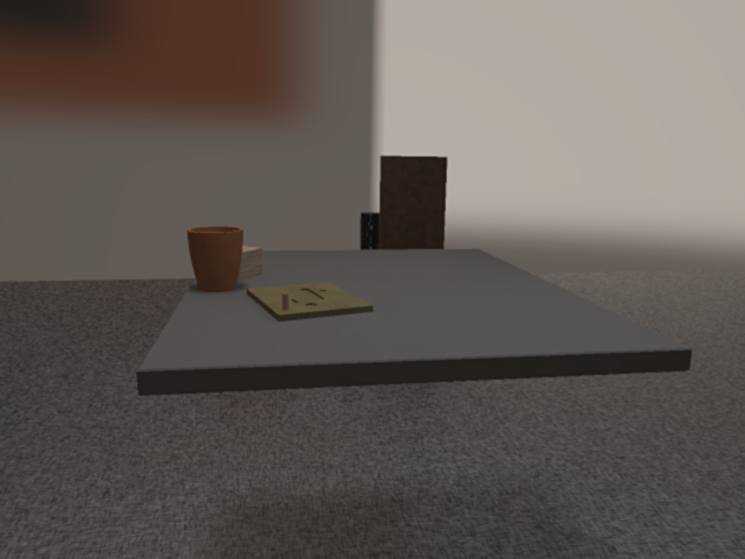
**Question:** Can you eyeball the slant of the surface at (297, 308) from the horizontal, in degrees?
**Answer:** 1 deg

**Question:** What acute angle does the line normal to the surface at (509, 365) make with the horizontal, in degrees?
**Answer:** 0 deg

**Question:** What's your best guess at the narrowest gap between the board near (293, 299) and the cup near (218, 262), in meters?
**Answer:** 0.04 m

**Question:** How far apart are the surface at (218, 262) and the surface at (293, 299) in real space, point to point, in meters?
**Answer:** 0.15 m

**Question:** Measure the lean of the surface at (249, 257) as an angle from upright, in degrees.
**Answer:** 1 deg

